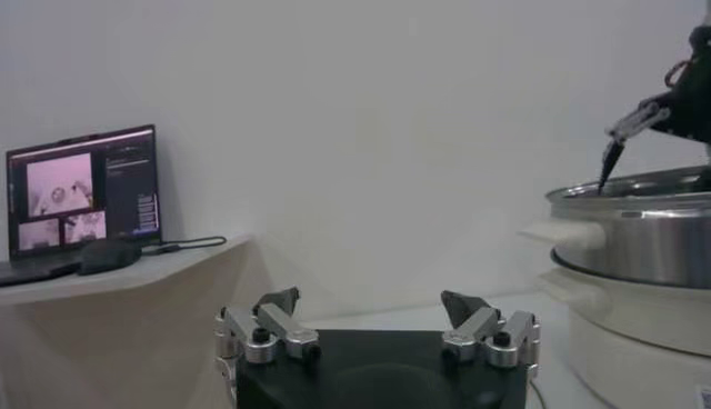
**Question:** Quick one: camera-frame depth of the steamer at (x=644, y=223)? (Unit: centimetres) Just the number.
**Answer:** 30.8

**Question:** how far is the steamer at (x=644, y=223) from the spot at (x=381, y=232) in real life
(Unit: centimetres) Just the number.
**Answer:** 48.6

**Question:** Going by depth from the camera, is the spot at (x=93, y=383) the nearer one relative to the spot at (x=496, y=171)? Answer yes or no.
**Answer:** no

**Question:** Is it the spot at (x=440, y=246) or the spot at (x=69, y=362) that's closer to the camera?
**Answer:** spot at (x=440, y=246)

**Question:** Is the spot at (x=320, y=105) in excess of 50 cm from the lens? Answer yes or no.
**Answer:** yes

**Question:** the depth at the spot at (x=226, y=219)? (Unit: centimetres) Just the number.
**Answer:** 79.1

